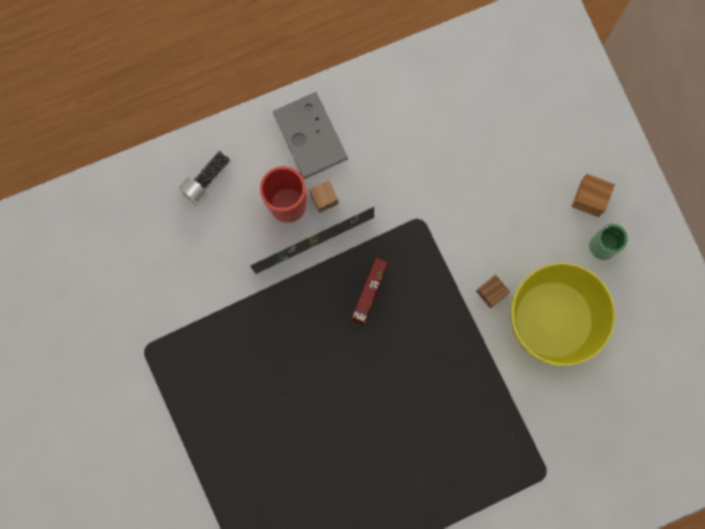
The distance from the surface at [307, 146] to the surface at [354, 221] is 10.8 cm.
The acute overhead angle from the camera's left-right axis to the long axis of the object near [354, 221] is 26°.
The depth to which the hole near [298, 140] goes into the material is 0.7 cm.
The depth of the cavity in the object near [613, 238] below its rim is 4.1 cm.
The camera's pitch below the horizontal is 81°.
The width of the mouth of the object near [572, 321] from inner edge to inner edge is 10.5 cm.
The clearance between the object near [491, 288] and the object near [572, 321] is 0.6 cm.
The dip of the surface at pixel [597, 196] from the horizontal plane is 0°.
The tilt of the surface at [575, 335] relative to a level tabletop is 0°.
